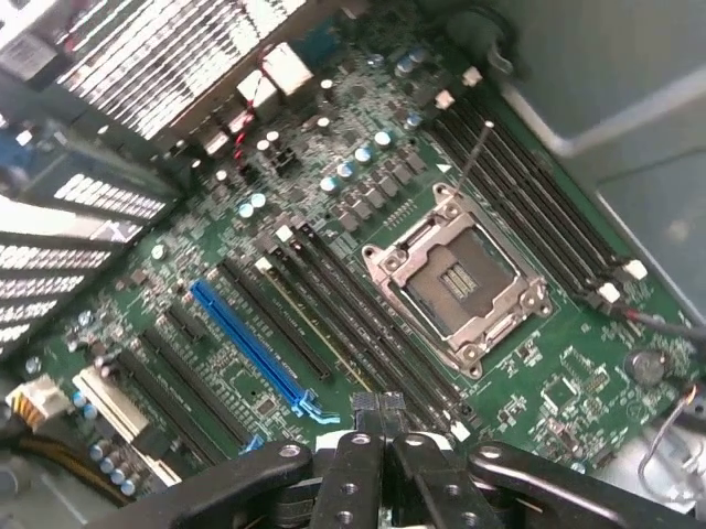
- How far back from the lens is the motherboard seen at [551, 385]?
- That's 10.4 inches.
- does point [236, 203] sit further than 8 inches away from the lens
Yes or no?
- Yes.
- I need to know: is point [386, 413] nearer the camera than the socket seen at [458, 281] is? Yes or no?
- Yes.
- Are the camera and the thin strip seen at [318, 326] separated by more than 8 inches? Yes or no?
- Yes.
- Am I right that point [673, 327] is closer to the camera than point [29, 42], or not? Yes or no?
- No.
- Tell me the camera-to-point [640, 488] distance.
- About 10.8 inches.
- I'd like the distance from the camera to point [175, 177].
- About 10.1 inches from the camera.
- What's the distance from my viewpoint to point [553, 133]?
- Close to 10.1 inches.
